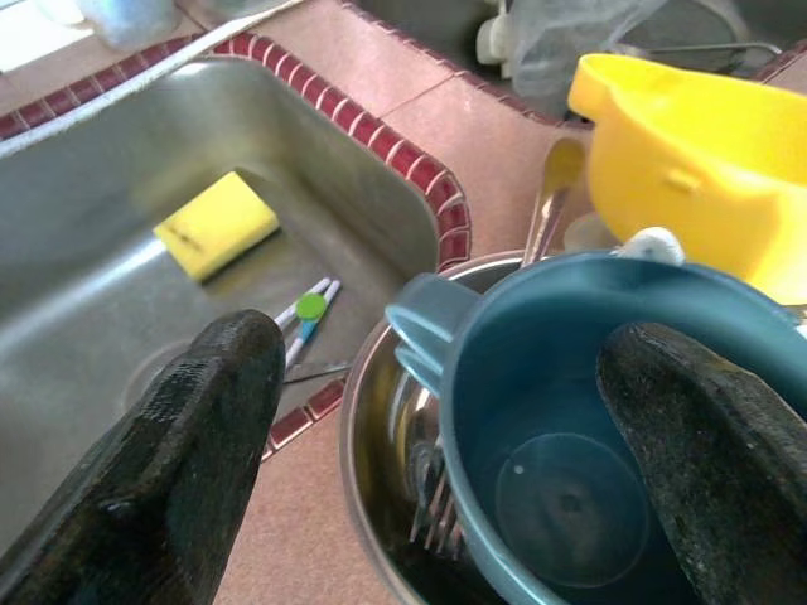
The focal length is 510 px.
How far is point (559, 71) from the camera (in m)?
0.497
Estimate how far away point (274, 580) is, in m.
0.175
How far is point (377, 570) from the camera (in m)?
0.148
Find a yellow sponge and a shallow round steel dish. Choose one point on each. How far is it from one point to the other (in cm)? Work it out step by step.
Yellow sponge: at (225, 219), depth: about 45.1 cm
Shallow round steel dish: at (387, 435), depth: about 18.2 cm
Gap in the image plane: about 19.7 cm
Depth gap = 45.1 - 18.2 = 26.9 cm
Total distance = sqrt(gap in the image plane^2 + depth gap^2) = sqrt(19.7^2 + 26.9^2) = 33.3 cm
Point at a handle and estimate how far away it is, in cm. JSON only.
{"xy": [426, 314], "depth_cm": 13.9}
